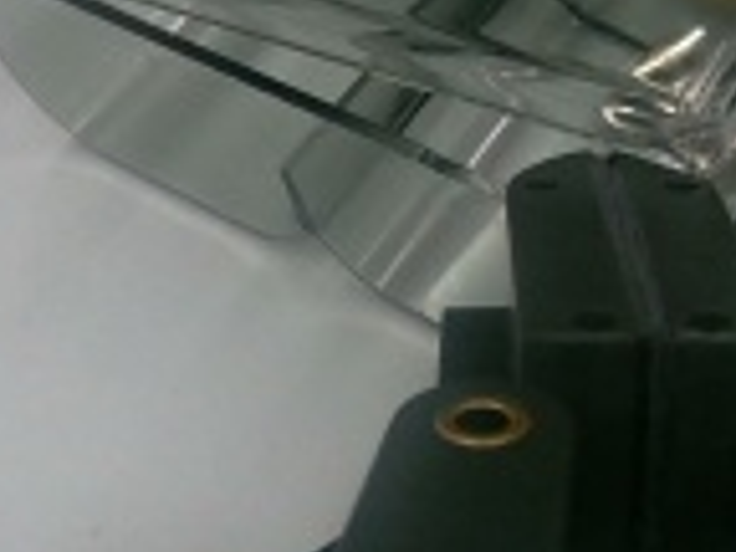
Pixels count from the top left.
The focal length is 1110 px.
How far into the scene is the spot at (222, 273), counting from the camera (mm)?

Approximately 174 mm.

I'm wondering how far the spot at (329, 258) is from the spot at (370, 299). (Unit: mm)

Approximately 10 mm.

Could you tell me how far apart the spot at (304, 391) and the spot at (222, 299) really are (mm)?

Approximately 21 mm.

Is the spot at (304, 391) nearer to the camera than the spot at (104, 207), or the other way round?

The spot at (304, 391).

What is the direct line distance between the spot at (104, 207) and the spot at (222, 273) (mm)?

Approximately 25 mm.

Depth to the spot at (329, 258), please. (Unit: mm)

Approximately 172 mm.

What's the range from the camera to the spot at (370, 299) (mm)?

Approximately 166 mm.

